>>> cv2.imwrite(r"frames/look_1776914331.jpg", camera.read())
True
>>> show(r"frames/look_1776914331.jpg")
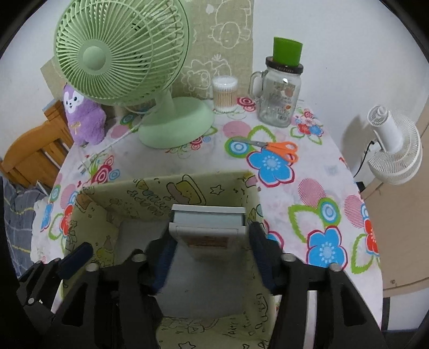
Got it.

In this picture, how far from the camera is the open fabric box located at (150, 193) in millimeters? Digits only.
158
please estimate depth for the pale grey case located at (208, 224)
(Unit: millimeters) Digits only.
92
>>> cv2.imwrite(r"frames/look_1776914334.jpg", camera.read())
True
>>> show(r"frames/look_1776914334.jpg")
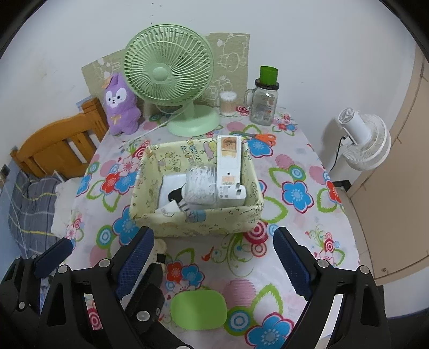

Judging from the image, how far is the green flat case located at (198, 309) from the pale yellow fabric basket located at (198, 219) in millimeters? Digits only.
154
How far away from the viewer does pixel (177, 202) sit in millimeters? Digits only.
327
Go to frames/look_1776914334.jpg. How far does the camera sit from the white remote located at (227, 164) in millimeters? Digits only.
298
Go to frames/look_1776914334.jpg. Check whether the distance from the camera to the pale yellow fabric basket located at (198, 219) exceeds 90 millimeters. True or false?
True
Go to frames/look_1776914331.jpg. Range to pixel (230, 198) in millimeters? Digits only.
171
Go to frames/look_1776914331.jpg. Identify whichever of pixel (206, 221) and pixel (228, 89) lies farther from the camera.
pixel (228, 89)
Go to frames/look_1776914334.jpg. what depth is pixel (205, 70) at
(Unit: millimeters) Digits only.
285
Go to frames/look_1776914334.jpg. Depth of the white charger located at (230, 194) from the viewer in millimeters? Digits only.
271
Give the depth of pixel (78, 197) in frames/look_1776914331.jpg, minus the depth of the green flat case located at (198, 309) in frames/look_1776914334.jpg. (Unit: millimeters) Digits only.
-66
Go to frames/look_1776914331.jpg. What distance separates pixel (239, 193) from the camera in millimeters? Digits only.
162
